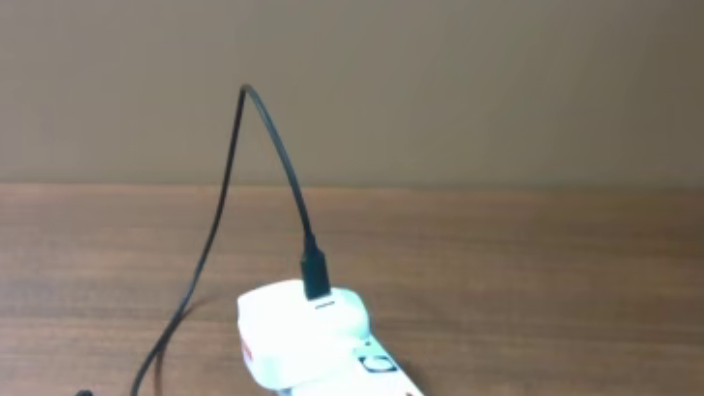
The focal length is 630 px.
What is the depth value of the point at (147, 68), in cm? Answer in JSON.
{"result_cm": 62.5}

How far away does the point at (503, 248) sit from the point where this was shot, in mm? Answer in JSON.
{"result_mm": 518}

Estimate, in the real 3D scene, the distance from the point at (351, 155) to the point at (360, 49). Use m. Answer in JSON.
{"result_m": 0.109}

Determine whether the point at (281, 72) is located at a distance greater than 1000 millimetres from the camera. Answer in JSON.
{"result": false}

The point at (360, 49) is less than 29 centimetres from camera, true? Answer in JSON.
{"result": false}

